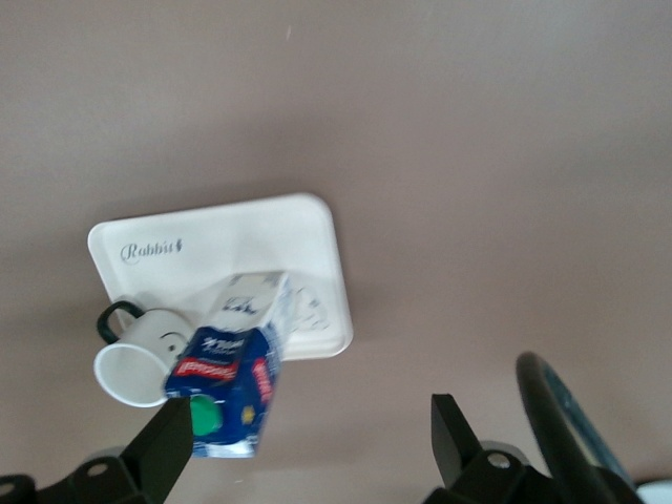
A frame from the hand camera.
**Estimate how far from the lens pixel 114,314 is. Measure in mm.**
approximately 554 mm

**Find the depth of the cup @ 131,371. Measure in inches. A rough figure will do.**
approximately 20 in

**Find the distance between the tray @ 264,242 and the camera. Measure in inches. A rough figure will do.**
approximately 19 in

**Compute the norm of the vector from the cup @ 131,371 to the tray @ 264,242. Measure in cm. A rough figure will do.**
approximately 24 cm

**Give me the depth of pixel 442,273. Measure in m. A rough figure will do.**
approximately 0.49 m

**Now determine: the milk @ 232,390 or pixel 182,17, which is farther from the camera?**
pixel 182,17

